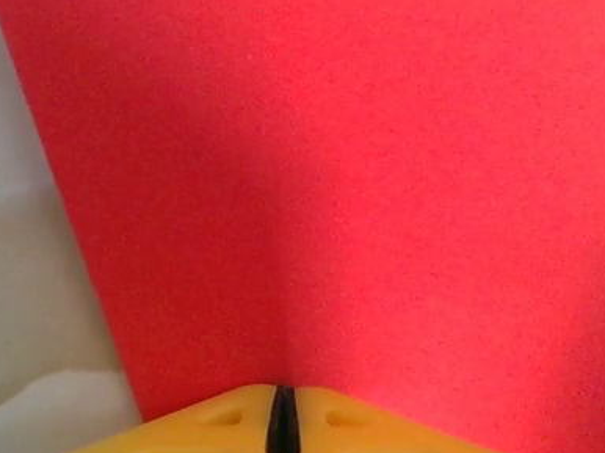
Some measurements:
Along the viewing direction, how far away is point (x=378, y=292)? Roughly is fine.
I'd say 0.10 m.
What depth does the camera see point (x=152, y=57) at? Roughly is fine.
The camera is 0.07 m from point (x=152, y=57).
Depth of point (x=311, y=138) from the viewer? Roughly is fine.
The camera is 0.08 m from point (x=311, y=138).
depth of point (x=129, y=403)
Roughly is fine.
Roughly 0.08 m from the viewpoint.
distance camera point (x=298, y=287)
Roughly is fine.
0.09 m.
